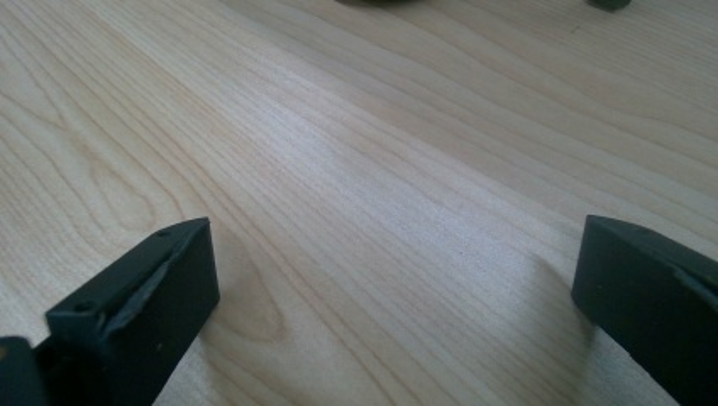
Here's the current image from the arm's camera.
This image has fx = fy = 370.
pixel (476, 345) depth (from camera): 118 mm
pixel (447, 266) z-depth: 130 mm
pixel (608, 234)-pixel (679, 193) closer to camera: pixel (608, 234)
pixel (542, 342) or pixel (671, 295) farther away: pixel (542, 342)
